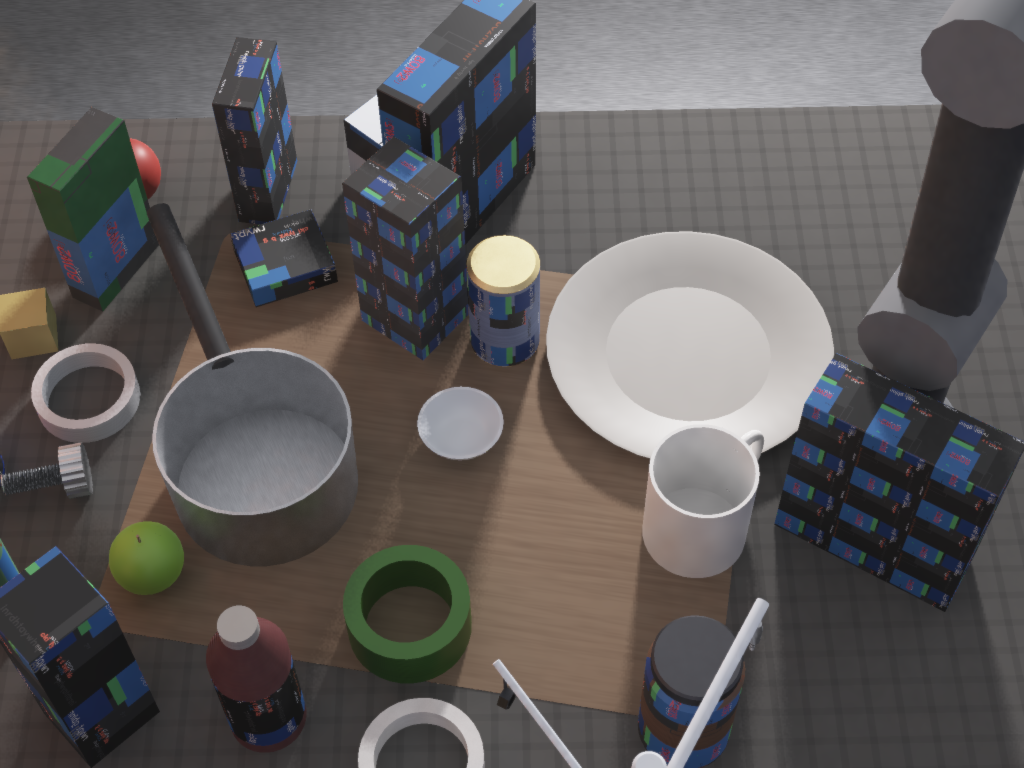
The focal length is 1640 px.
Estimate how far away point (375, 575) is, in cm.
138.3
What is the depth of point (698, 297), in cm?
159.3
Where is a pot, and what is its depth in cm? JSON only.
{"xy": [251, 438], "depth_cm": 150.7}
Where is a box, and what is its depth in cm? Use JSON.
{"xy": [255, 130], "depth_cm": 153.8}
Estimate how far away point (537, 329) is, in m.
1.535
